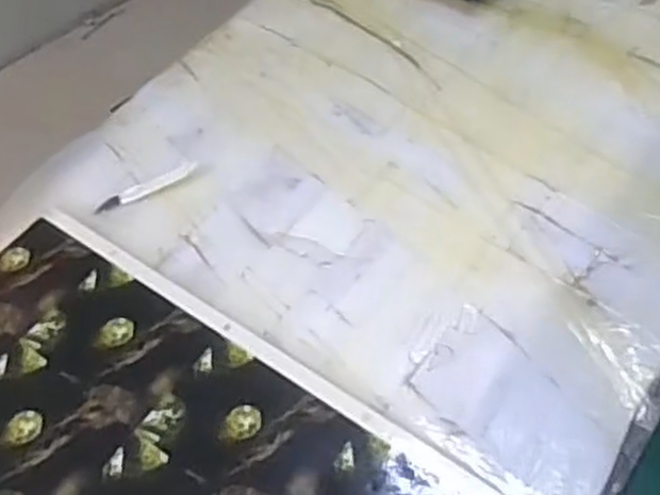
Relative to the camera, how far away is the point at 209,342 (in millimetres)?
474

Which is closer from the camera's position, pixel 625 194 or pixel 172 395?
pixel 172 395

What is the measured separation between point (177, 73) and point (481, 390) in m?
0.35

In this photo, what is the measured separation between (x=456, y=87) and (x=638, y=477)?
29.6 centimetres

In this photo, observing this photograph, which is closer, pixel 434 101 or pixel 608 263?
pixel 608 263

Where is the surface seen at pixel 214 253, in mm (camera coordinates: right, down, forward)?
(-76, 3, 513)

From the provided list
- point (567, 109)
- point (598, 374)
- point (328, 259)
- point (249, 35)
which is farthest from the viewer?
point (249, 35)

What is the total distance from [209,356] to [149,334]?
0.136 feet

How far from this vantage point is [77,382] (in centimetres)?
46.5

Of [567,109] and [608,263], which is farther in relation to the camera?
[567,109]

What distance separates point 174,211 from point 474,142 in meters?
0.22

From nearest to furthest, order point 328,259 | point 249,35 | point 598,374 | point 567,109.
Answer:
point 598,374 → point 328,259 → point 567,109 → point 249,35

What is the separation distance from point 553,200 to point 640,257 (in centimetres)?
6.5

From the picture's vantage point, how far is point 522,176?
52.5 centimetres

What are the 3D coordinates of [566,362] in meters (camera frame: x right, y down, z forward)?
(0.134, 0.064, 0.446)

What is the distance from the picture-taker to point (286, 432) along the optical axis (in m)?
0.44

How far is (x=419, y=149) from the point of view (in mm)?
546

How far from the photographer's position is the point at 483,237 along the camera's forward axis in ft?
1.64

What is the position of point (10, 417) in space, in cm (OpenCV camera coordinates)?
(-18.1, 9.5, 45.4)

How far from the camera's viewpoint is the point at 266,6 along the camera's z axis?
66.1cm

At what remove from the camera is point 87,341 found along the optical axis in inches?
18.90

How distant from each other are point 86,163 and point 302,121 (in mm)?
163

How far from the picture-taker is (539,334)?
45.7cm
